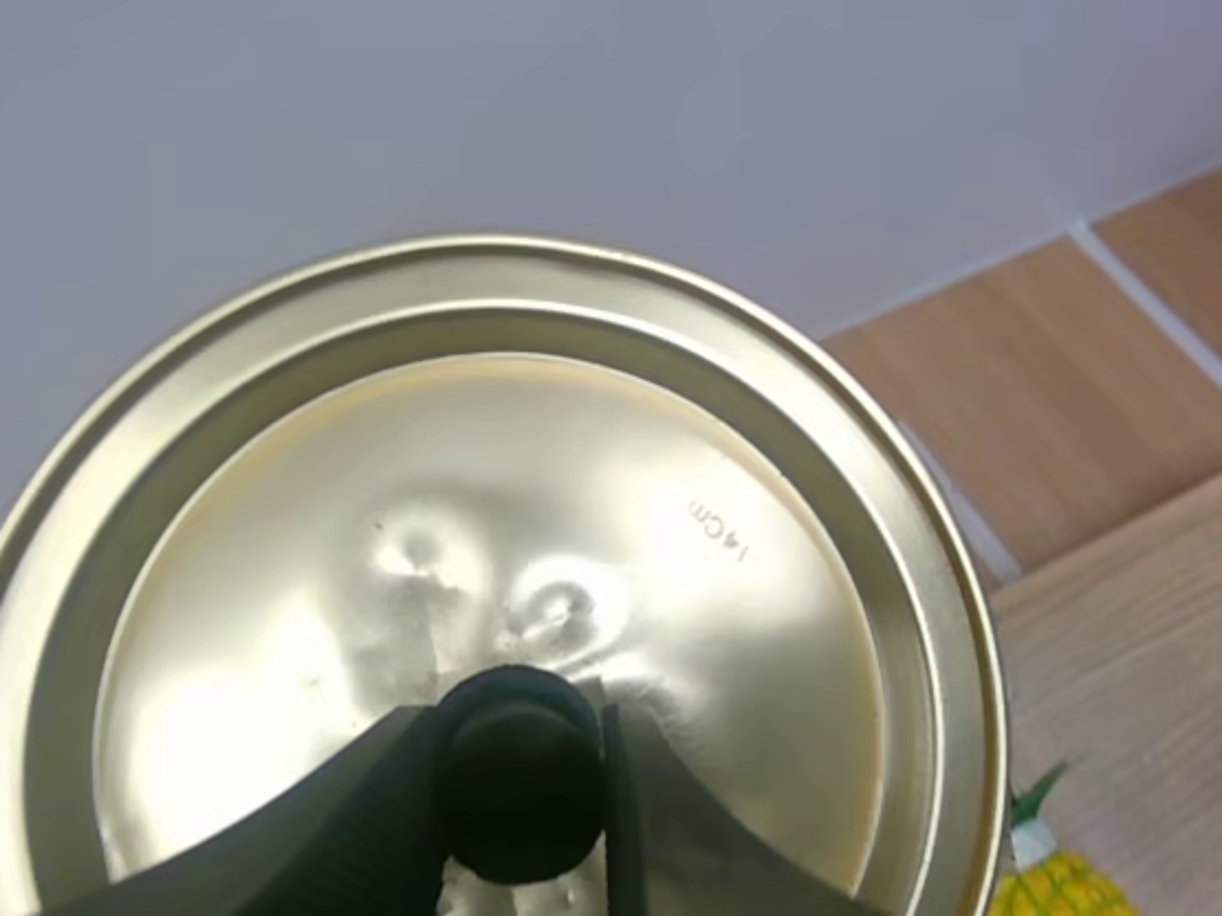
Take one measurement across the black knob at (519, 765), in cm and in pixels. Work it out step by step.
Actual span ≈ 3.0 cm
Edge pixels: (519, 668), (519, 884)
Span in the image = 884 - 668 = 216 px
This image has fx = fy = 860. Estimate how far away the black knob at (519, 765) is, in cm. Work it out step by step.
Depth = focal length * actual span / span in the image = 860 * 3.0 / 216 = 11.9 cm
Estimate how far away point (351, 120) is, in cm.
19.8
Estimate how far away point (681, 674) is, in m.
0.15
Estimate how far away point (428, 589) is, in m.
0.15
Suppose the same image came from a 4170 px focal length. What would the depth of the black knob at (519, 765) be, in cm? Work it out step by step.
Depth = focal length * actual span / span in the image = 4170 * 3.0 / 216 = 57.9 cm
